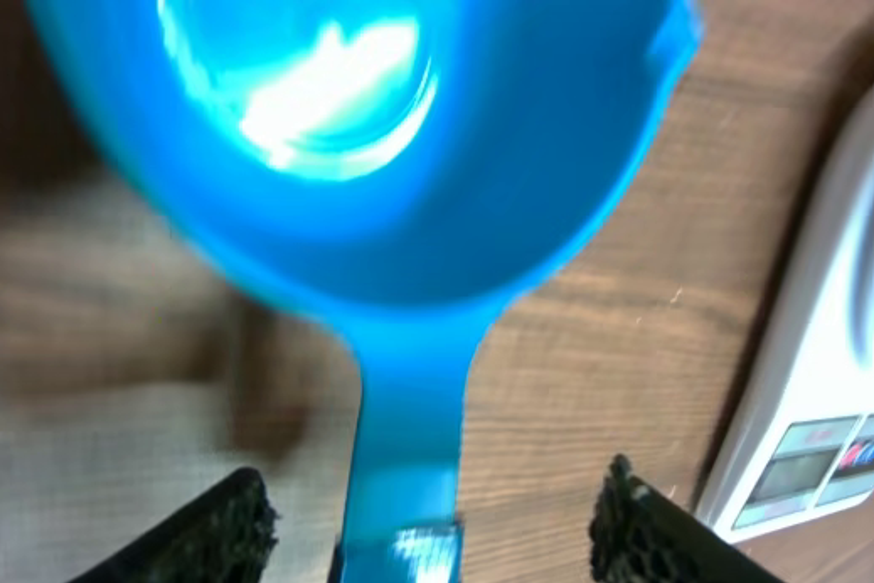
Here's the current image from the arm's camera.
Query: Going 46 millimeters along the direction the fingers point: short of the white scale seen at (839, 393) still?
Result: Yes.
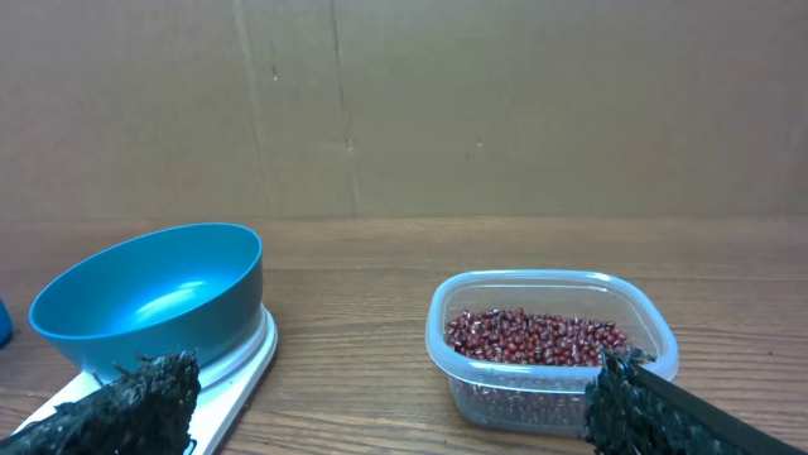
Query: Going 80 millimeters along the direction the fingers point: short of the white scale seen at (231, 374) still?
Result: Yes.
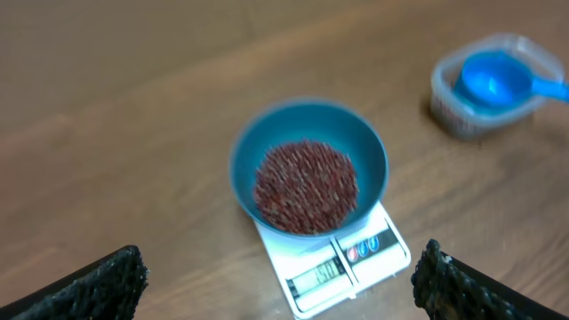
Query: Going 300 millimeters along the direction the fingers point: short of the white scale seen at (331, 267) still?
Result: No.
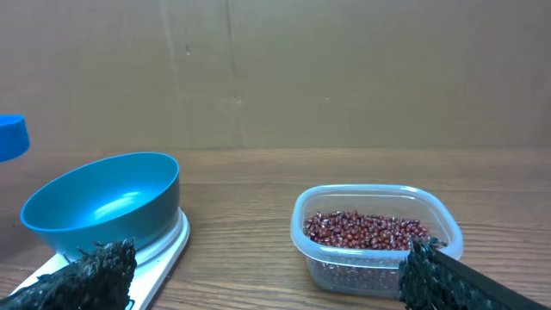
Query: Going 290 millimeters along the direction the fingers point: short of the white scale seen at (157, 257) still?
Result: No.
